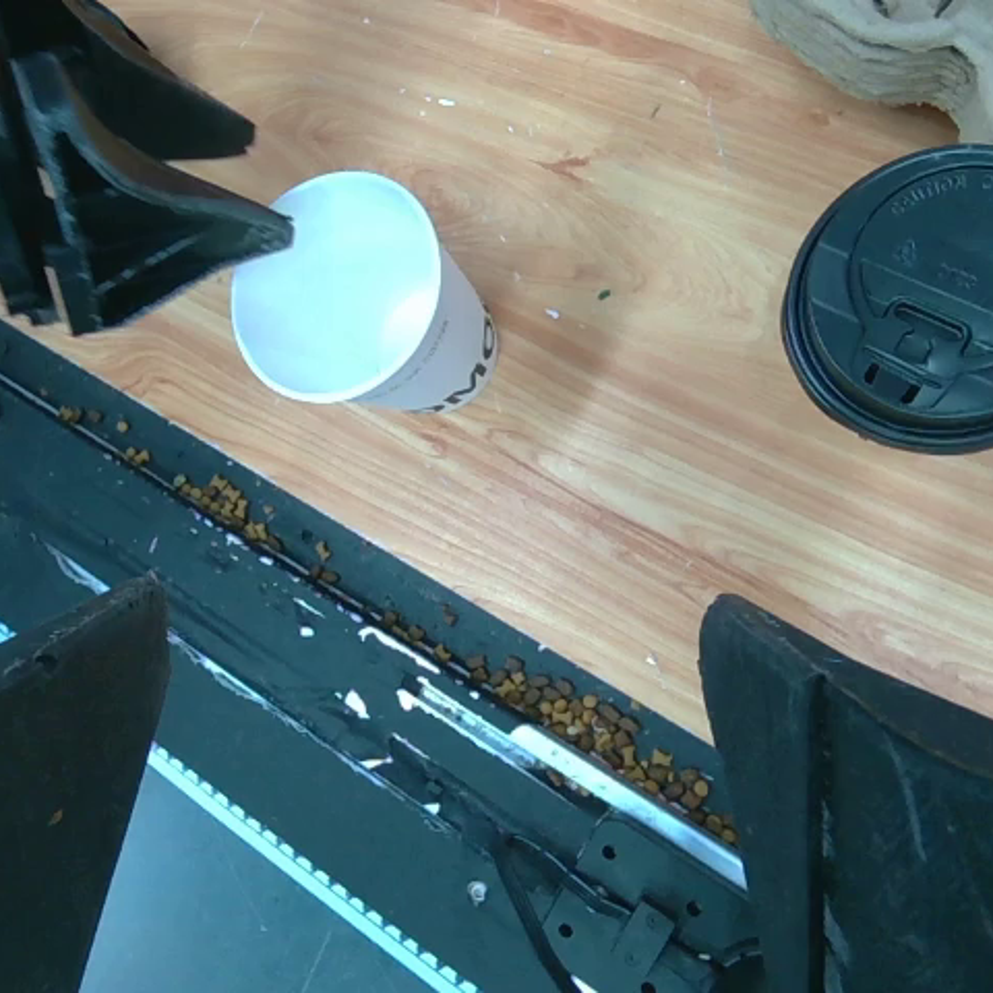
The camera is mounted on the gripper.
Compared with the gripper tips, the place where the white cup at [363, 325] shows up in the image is higher.
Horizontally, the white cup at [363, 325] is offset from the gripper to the left.
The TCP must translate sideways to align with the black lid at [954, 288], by 0.145 m right.
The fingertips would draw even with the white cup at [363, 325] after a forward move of 0.188 m.
